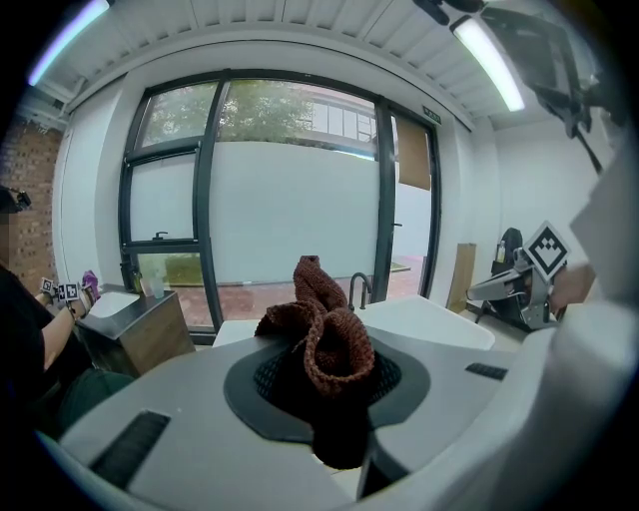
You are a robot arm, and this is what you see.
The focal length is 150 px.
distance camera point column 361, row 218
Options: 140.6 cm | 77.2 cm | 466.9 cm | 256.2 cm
140.6 cm
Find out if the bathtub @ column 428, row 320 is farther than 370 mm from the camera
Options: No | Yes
Yes
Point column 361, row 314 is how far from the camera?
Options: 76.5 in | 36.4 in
36.4 in
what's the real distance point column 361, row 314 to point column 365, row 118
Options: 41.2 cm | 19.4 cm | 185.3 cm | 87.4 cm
185.3 cm
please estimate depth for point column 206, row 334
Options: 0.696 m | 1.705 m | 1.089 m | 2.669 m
1.089 m
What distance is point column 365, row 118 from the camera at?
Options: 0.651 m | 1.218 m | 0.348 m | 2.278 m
1.218 m
